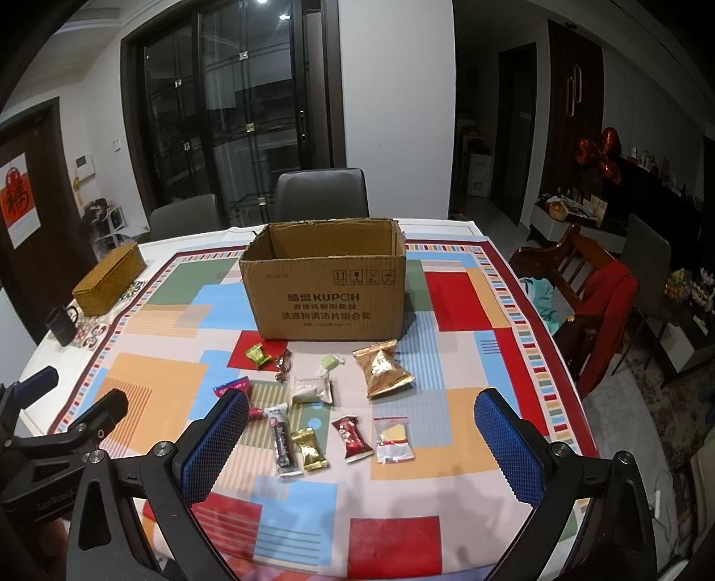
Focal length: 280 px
Prompt: How far is the surface at (233, 221) located from the surface at (538, 104)?
Response: 2.88 m

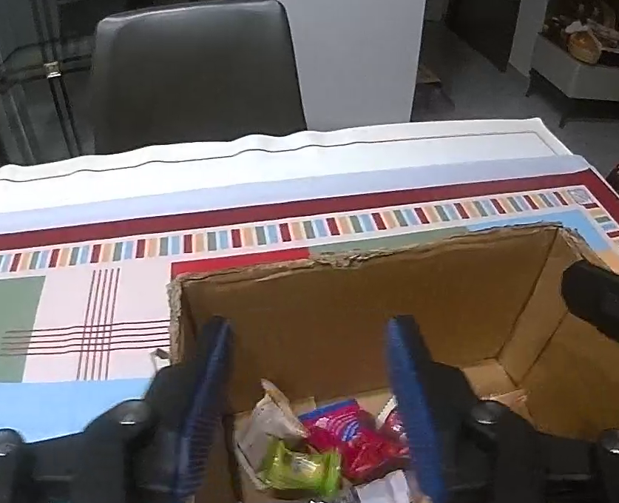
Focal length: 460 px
Prompt: How far is the surface at (335, 410) located from the surface at (396, 298)?
Response: 0.09 m

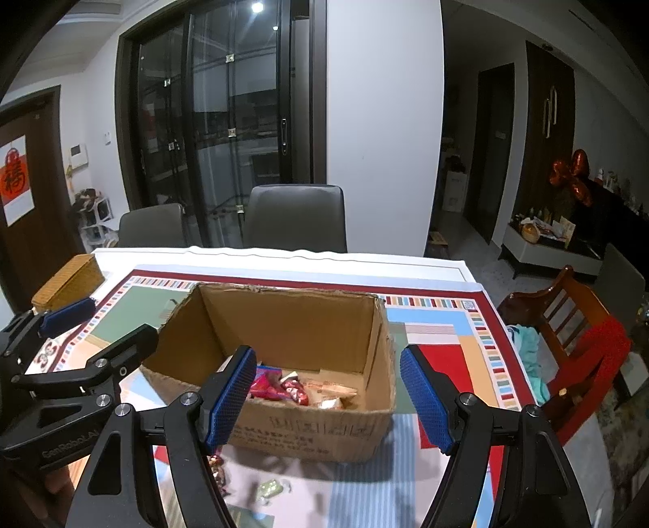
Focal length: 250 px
Prompt: How far is the surface at (174, 244) located from the surface at (506, 289)?
Response: 2.25 m

